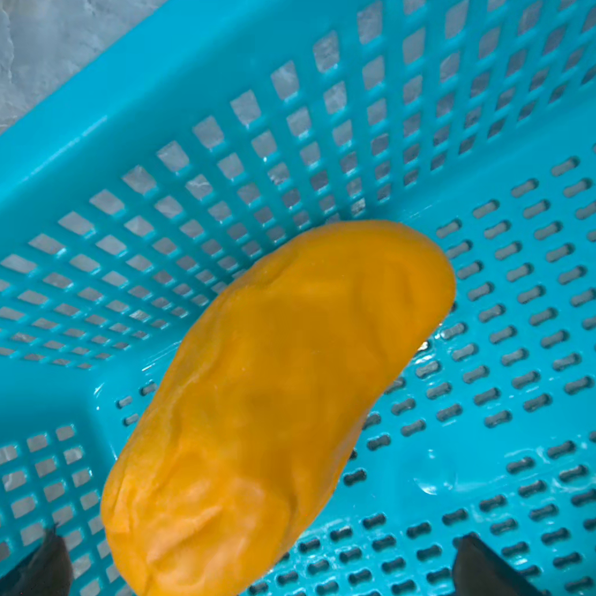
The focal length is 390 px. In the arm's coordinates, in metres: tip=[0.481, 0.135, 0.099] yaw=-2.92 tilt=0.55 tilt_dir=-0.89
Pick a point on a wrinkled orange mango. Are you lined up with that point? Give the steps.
Wrinkled orange mango: at (276, 416)
Going straight down, the gripper lands at: (285, 515)
Error right in the image: about -0.003 m
Error up in the image: about 0.028 m
Image right, in the arm's axes = (cos(yaw), sin(yaw)) = (cos(-2.92), sin(-2.92)) = (-0.976, -0.220)
Image up, in the arm's axes = (-sin(yaw), cos(yaw)) = (0.220, -0.976)
Move = error right * image right + error up * image up = -0.003 * (-0.976, -0.220) + 0.028 * (0.220, -0.976) = (0.009, -0.027) m
Goal = tip + move = (0.481, 0.135) + (0.009, -0.027) = (0.490, 0.108) m
Distance to move = sqrt(0.009^2 + (-0.027)^2) = 0.028 m
Lined up (within 0.02 m)? 0.028 >= 0.02, so no
